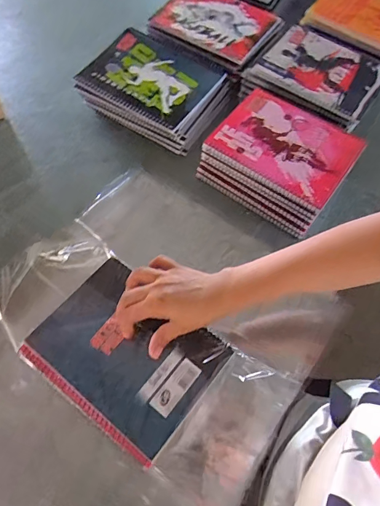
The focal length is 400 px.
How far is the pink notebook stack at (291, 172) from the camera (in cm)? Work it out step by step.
Opposite edges: (220, 122), (334, 192)
Actual size ≈ 20.3 cm
Size in the image = √((334 - 220)² + (192 - 122)²) = 134 px
Distance = focal length × actual size / size in the image = 400 × 20.3 / 134 = 60.6 cm
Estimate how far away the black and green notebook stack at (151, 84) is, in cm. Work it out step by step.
Opposite edges: (96, 57), (214, 120)
Actual size ≈ 22.7 cm
Size in the image = √((214 - 96)² + (120 - 57)²) = 134 px
Distance = focal length × actual size / size in the image = 400 × 22.7 / 134 = 67.8 cm
